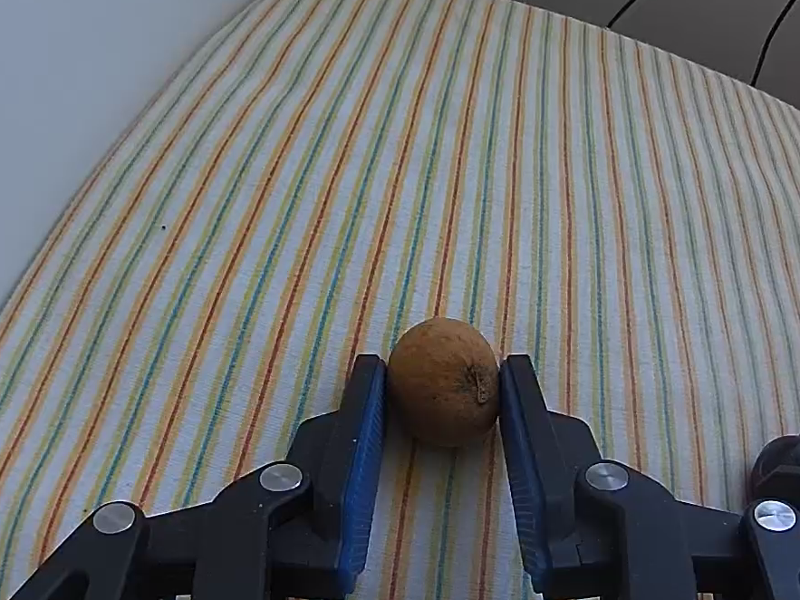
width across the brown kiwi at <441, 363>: 2 cm.
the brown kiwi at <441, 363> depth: 11 cm.
